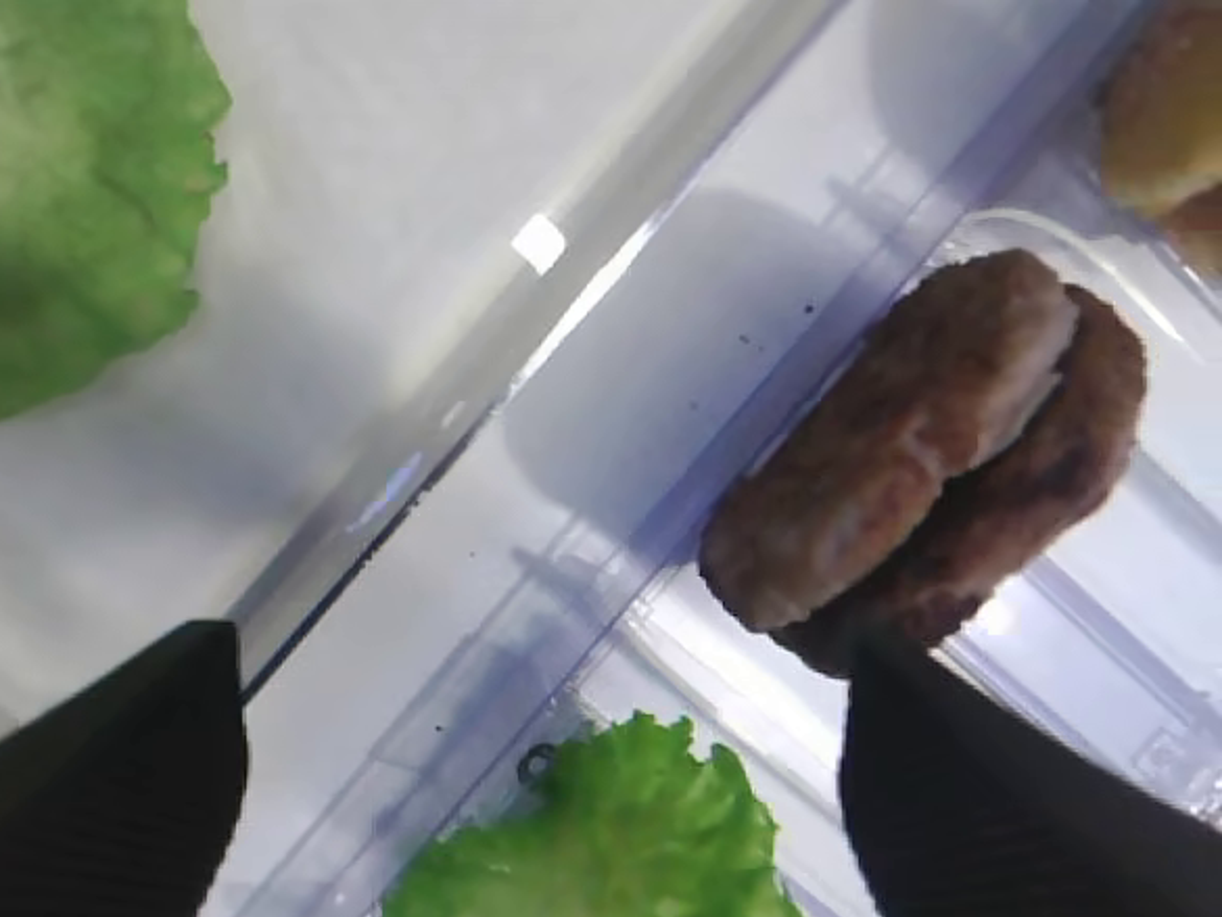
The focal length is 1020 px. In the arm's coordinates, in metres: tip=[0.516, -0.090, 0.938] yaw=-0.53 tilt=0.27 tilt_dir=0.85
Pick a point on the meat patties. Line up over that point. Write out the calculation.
Meat patties: pixel (924, 477)
Where the gripper would land: (526, 511)
Offset right in the image: about 0.059 m
Offset up in the image: about 0.020 m
Image right, in the arm's axes = (cos(yaw), sin(yaw)) = (cos(-0.53), sin(-0.53)) = (0.863, -0.506)
Image up, in the arm's axes = (-sin(yaw), cos(yaw)) = (0.506, 0.863)
Move = offset right * image right + offset up * image up = 0.059 * (0.863, -0.506) + 0.020 * (0.506, 0.863) = (0.061, -0.013) m
New position = tip + move = (0.516, -0.090) + (0.061, -0.013) = (0.577, -0.103) m
Distance to move = sqrt(0.061^2 + (-0.013)^2) = 0.062 m
Lined up already (within 0.02 m)? 0.062 >= 0.02, so no
